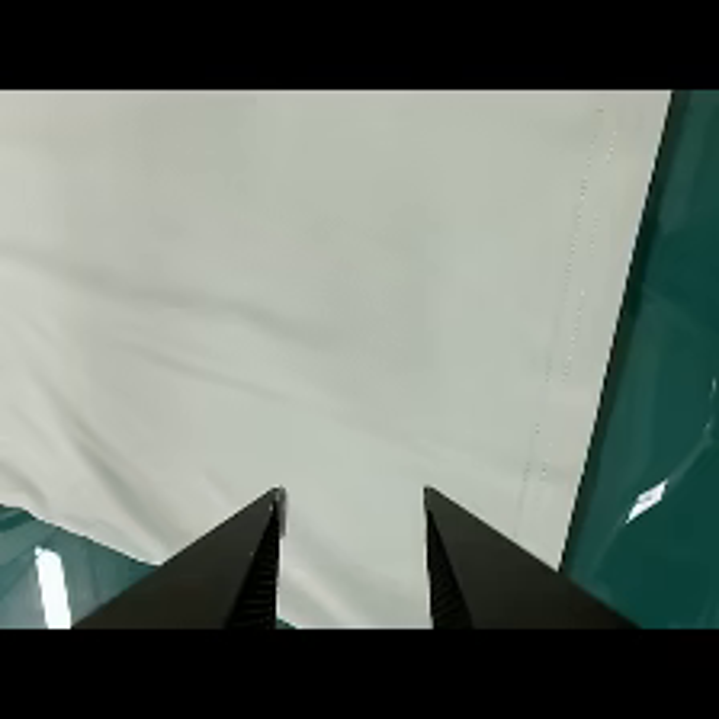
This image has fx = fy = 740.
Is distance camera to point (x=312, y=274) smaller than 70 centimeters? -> yes
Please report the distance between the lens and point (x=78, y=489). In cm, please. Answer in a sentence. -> It's 42.6 centimeters away.
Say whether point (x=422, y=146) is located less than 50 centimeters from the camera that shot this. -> yes
